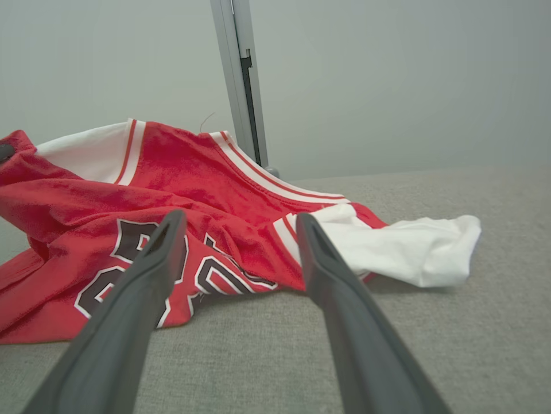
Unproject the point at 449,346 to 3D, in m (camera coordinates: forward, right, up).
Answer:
(0.172, 0.101, -0.081)

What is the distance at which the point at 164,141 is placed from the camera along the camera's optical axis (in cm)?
26.0

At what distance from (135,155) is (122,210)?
0.05m

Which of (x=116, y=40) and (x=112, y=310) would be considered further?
(x=116, y=40)

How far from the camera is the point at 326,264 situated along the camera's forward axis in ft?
0.28

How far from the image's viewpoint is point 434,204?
29.5 cm

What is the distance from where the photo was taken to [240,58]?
1.832 feet

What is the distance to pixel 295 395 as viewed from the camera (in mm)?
154

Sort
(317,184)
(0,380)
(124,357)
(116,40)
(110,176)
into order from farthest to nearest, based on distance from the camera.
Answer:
(116,40) → (317,184) → (110,176) → (0,380) → (124,357)

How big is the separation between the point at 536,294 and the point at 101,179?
345mm

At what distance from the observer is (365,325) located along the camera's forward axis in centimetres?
6.8

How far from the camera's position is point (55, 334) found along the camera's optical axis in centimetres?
18.3

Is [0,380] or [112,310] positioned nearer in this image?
[112,310]

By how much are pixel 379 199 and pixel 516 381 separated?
189 millimetres

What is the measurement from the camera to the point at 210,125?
0.62m

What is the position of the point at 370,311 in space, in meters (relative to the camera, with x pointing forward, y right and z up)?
(0.071, 0.023, -0.025)

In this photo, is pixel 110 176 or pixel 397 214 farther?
pixel 397 214

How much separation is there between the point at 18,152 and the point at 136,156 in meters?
0.09

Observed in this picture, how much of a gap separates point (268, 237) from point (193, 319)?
0.08 metres

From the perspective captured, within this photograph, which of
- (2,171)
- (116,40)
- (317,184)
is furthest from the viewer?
(116,40)

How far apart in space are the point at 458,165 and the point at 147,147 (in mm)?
646

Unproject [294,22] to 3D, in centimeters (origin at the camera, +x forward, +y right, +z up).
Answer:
(52.0, 3.4, 34.2)

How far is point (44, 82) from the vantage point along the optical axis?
1.894 ft
